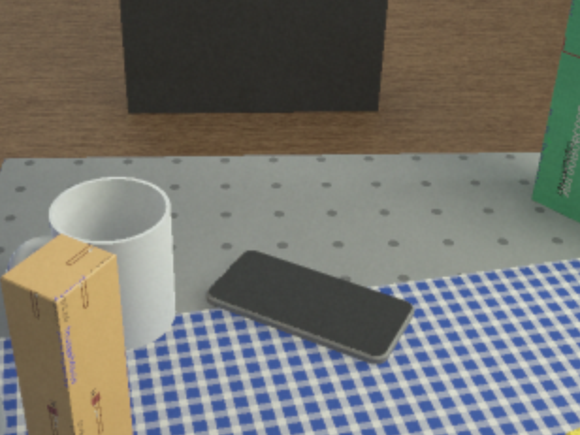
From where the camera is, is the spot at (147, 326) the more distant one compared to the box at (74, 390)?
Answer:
Yep.
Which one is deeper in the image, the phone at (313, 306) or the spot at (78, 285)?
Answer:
The phone at (313, 306) is further away.
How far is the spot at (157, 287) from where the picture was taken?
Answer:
It's roughly 66.2cm from the lens.
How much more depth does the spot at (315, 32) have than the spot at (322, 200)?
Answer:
Depth difference is 192.4cm.
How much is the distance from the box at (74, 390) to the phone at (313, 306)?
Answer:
I get 29.2cm.
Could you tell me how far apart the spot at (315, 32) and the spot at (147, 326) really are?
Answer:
~222.0cm
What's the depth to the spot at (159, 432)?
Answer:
Roughly 61.1cm from the viewpoint.
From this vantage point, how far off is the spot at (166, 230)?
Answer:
It's about 65.1cm away.
